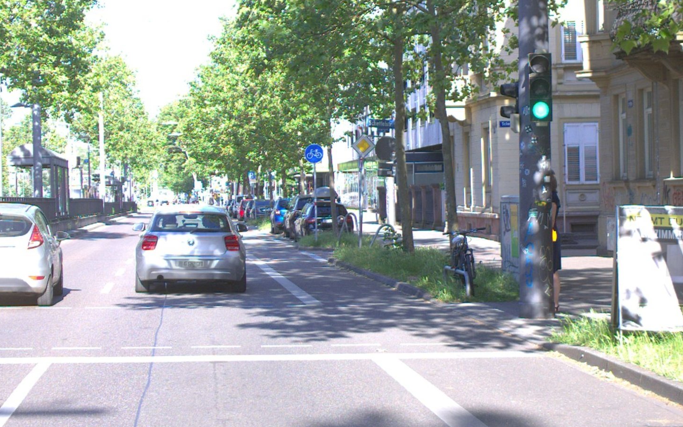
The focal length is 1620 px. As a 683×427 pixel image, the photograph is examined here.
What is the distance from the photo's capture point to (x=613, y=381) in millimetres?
13439

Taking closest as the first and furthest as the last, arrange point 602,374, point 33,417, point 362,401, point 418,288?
point 33,417 < point 362,401 < point 602,374 < point 418,288

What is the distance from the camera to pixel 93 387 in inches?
517

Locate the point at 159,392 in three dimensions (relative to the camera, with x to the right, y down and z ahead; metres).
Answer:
(-1.44, 1.40, 12.74)

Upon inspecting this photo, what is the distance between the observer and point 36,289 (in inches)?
844

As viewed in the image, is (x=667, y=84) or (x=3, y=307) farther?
(x=667, y=84)

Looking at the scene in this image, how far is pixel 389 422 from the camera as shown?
10987mm

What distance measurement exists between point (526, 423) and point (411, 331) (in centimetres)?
787

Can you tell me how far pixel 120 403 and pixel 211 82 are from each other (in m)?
63.0

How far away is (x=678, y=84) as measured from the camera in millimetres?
32825

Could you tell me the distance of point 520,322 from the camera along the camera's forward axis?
19.6 m

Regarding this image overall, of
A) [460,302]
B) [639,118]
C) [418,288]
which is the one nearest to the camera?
[460,302]

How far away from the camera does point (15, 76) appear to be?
47026 millimetres

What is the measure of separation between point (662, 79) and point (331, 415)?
896 inches

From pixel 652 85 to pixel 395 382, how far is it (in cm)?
2351

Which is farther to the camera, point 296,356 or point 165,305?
point 165,305

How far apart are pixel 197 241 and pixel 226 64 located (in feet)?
166

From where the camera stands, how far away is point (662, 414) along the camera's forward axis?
1144 cm

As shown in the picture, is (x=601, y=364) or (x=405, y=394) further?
(x=601, y=364)

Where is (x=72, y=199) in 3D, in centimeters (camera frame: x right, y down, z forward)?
(-1092, -56, 6532)

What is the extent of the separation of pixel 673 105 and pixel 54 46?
20834mm

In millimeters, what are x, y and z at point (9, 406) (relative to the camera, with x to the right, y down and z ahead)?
(-2452, 1415, 11889)

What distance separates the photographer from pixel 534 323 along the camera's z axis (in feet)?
63.5
